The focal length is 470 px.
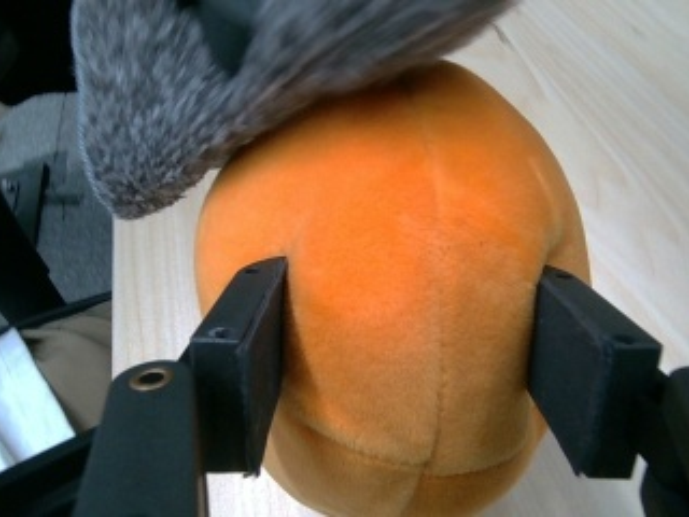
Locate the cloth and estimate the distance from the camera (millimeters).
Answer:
[179, 98], 115 millimeters

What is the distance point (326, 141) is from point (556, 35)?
29.2 centimetres

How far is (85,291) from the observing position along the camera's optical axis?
1.082 m

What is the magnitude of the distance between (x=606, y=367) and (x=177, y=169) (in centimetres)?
10.8

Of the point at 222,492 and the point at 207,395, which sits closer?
the point at 207,395

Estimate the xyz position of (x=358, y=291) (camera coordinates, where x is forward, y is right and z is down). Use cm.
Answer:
(8.2, 0.3, 0.6)

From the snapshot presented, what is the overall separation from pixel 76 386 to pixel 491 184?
0.941 ft

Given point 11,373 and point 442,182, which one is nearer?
point 442,182

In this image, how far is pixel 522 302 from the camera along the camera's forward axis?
84mm

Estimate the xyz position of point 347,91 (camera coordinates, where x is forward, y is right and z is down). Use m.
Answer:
(0.094, 0.001, -0.033)

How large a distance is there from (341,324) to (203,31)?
71mm

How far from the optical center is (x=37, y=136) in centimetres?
142.4

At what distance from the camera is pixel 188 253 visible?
0.239 meters

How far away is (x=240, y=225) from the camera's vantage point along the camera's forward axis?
9.8 cm

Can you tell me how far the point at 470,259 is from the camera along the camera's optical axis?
0.265 ft

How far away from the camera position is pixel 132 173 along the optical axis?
5.45 inches

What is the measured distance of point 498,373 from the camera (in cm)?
8.4

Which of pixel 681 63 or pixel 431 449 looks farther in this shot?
pixel 681 63

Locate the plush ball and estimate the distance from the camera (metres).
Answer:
(405, 248), 0.081 metres
